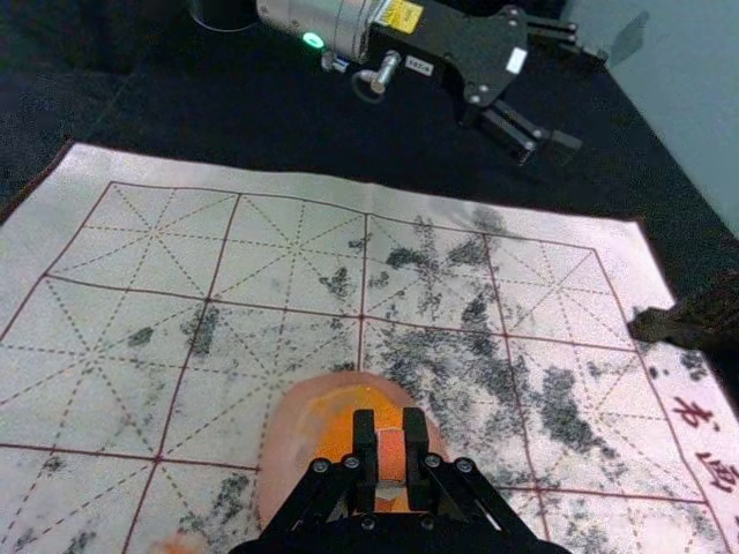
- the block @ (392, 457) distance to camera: 0.15 metres.
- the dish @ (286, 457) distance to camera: 0.23 metres.
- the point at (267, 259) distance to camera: 0.32 metres.
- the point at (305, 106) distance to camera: 0.45 metres.
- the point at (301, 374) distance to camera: 0.26 metres.
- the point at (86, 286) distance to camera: 0.28 metres.
